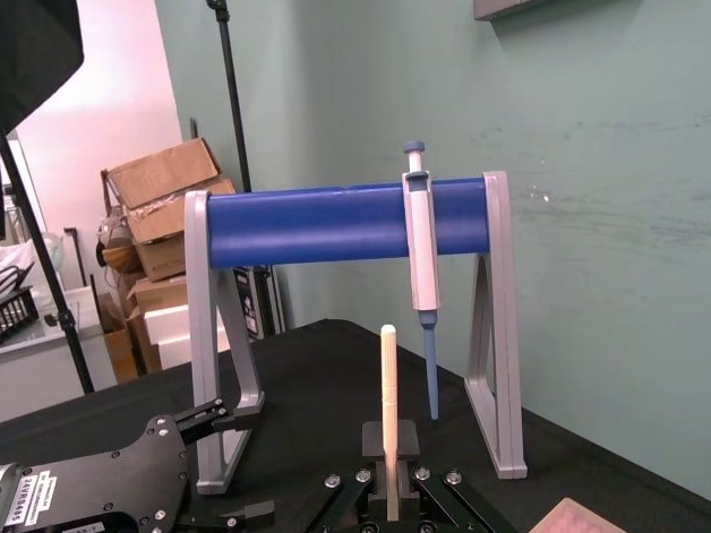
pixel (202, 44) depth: 186cm
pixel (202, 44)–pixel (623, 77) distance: 174cm
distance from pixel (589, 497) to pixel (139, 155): 246cm
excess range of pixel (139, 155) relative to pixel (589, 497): 193cm
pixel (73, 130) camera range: 214cm
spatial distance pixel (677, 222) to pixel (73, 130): 243cm
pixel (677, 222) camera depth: 58cm
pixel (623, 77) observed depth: 59cm
